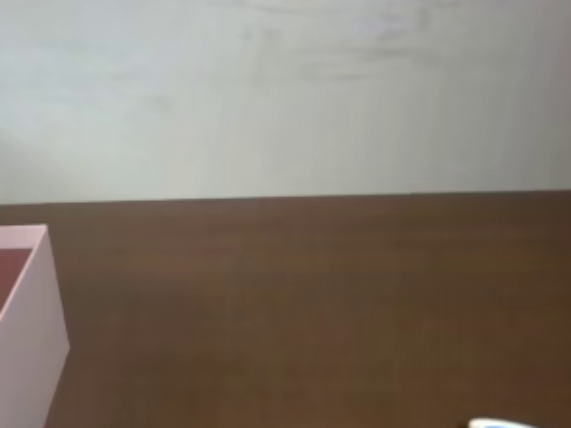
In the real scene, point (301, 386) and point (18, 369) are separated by 16.6 cm, point to point.
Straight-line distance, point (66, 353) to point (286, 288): 17.2 cm.
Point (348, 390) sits 37.4 cm from the camera.
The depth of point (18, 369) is 30.4 cm.
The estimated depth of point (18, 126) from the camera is 59.3 cm.
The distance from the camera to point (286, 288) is 48.0 cm.
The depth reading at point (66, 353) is 39.6 cm.
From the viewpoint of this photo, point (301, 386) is 37.6 cm away.
